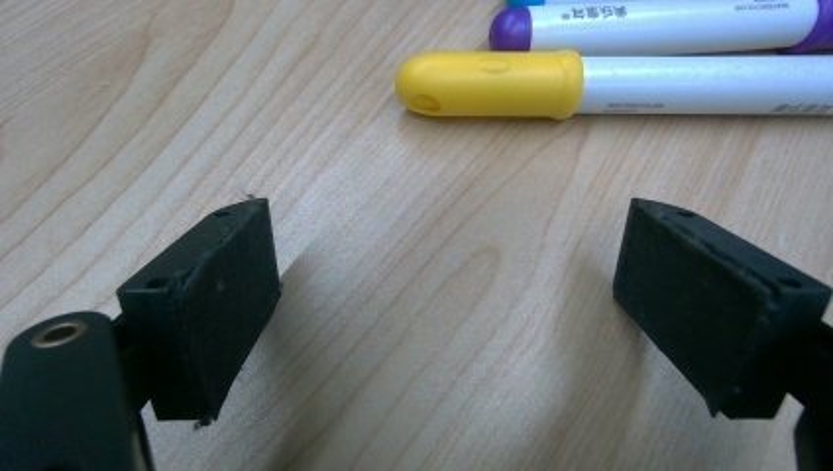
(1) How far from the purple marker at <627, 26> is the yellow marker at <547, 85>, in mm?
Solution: I get 34 mm.
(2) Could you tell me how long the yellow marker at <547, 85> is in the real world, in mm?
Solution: 46 mm, roughly.
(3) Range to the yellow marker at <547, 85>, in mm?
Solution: About 106 mm from the camera.
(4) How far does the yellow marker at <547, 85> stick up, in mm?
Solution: It stands 17 mm high.
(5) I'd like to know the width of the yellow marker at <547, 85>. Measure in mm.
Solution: Around 15 mm, I'd say.
